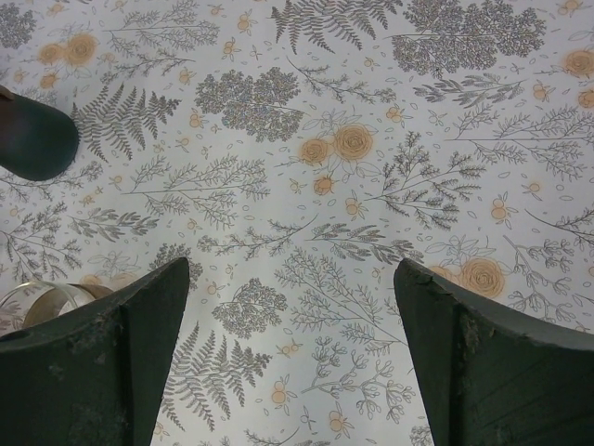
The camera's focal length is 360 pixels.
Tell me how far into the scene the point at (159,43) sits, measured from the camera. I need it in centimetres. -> 44.0 cm
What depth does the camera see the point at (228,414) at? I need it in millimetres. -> 346 mm
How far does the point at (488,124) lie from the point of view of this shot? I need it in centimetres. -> 36.4 cm
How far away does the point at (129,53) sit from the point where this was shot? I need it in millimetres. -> 444 mm
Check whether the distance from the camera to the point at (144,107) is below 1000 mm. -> yes
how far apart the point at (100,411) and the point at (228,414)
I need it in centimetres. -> 29.9 cm
